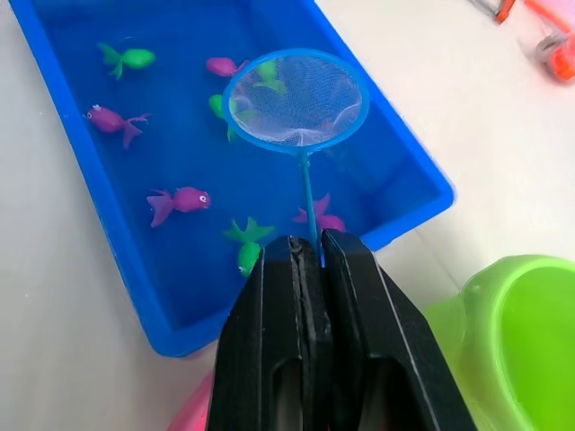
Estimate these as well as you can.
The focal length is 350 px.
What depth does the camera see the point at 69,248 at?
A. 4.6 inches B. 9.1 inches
B.

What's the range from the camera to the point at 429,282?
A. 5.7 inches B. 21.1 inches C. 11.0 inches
C.

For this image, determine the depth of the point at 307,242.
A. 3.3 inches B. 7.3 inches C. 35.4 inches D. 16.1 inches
A.

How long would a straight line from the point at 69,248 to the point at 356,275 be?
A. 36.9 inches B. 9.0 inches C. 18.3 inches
B.

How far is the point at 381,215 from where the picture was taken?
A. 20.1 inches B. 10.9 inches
B.

